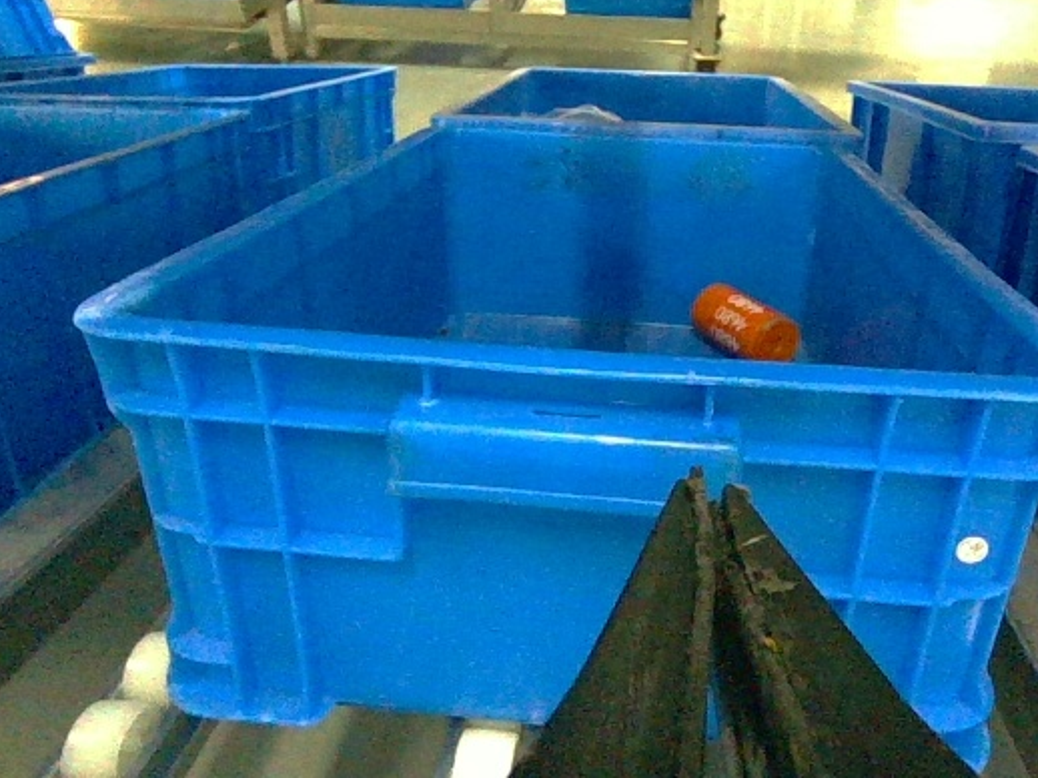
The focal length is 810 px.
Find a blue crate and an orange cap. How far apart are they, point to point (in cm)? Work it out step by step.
Blue crate: at (944, 145), depth ≈ 72.6 cm
Orange cap: at (732, 317), depth ≈ 59.7 cm
Difference across the image ≈ 26.5 cm
Depth difference = 72.6 - 59.7 = 12.9 cm
Distance = sqrt(difference across the image^2 + depth difference^2) = sqrt(26.5^2 + 12.9^2) = 29.5 cm
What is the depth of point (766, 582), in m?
0.078
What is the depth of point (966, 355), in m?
0.321
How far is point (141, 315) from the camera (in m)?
0.266
